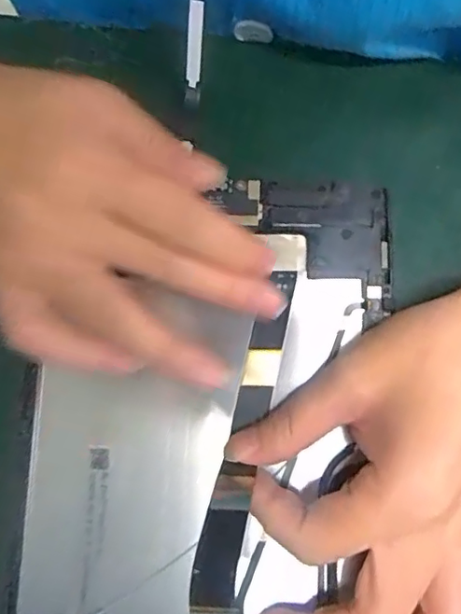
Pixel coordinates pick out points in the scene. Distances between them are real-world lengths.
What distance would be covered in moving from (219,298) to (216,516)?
76 mm

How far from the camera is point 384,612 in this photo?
18.9 centimetres

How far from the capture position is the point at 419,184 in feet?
0.89

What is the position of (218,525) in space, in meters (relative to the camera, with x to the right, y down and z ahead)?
(-0.003, 0.070, 0.185)

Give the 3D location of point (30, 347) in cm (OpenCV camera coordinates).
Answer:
(-6.7, 1.3, 20.2)

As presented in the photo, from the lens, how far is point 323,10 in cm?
23.5

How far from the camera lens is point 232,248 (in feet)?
0.68

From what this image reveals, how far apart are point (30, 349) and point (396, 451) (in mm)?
129

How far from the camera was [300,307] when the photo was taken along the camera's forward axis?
0.791ft

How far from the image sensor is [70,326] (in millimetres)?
202

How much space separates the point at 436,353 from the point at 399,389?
1.9 centimetres

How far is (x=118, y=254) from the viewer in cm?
20.0

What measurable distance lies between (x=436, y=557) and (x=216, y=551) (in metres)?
0.08

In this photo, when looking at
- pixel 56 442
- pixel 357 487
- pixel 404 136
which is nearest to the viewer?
pixel 357 487

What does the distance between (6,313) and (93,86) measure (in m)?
0.09

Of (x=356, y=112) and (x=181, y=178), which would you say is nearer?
(x=181, y=178)

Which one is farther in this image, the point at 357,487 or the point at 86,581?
the point at 86,581

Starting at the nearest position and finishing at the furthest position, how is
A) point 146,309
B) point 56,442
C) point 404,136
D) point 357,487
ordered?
point 357,487, point 146,309, point 56,442, point 404,136

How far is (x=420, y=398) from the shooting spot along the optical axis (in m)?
0.19

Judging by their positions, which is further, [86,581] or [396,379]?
[86,581]

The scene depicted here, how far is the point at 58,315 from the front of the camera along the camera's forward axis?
0.659 feet

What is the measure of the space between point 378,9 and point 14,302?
0.608 ft

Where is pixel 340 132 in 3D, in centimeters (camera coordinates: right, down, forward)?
(5.6, -8.9, 27.5)
